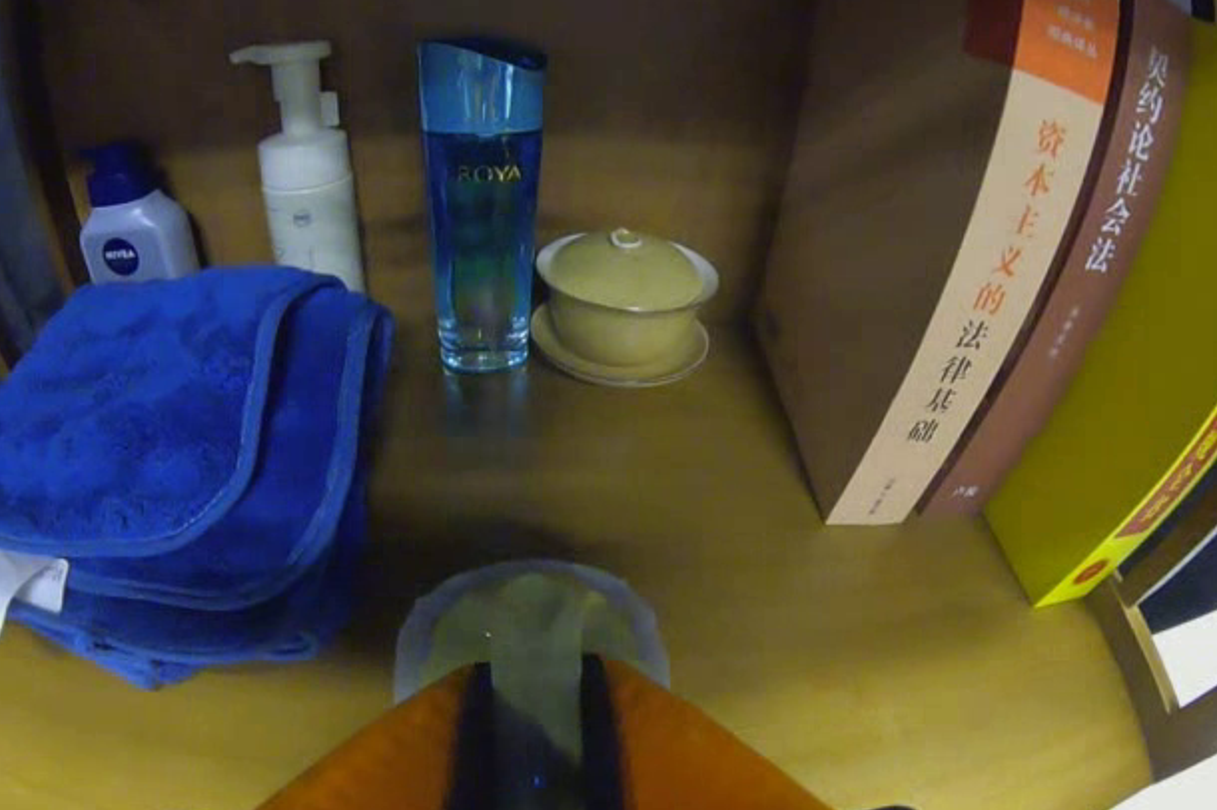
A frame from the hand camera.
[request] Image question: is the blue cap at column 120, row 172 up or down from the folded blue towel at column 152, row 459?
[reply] Up.
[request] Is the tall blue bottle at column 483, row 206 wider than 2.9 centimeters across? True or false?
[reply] True.
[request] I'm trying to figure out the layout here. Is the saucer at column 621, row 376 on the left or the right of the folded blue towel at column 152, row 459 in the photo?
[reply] Right.
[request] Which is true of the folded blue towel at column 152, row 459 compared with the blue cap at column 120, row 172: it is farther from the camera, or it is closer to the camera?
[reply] Closer.
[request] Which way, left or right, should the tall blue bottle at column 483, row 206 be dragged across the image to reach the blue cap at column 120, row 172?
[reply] Left.
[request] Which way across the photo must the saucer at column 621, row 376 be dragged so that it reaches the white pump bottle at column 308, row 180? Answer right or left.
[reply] Left.
